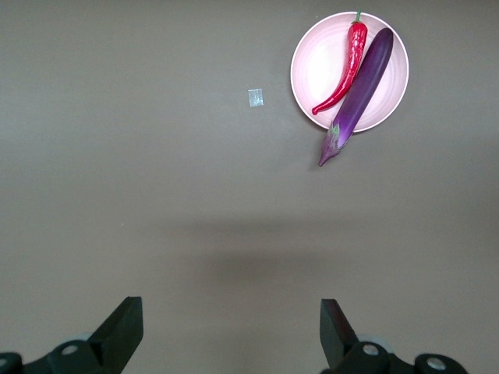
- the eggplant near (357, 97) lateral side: right
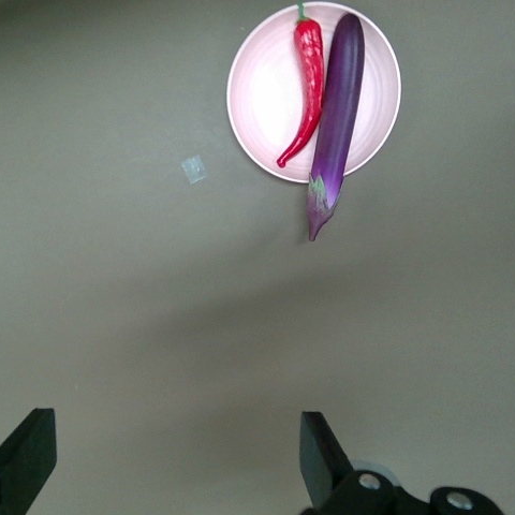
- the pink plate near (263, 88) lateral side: right
